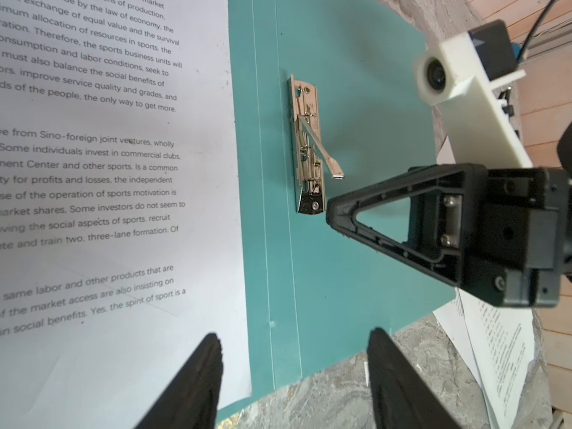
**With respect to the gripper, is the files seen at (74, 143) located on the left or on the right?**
left

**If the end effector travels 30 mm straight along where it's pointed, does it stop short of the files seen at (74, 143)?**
yes

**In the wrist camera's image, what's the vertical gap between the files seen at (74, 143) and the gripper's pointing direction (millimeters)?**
up: 44 mm

